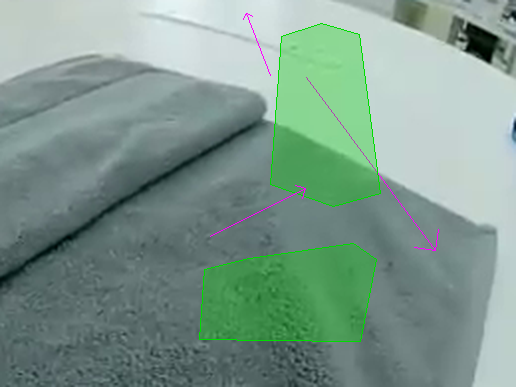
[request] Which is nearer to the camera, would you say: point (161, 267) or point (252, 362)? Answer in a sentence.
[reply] Of point (161, 267) and point (252, 362), the one in front from the camera's view is point (252, 362).
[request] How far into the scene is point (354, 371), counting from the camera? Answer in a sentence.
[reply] Point (354, 371) sits 14.8 centimetres from the camera.
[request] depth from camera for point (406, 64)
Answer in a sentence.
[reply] By my estimate, point (406, 64) is 58.3 centimetres from the camera.
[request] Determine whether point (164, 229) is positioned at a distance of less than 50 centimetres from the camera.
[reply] Yes
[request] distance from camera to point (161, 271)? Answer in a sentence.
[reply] By my estimate, point (161, 271) is 16.8 centimetres from the camera.
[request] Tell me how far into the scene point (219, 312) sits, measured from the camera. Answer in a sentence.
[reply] The depth of point (219, 312) is 15.8 centimetres.
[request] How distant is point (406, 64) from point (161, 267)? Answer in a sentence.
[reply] distance from point (161, 267) to point (406, 64) is roughly 54.1 centimetres
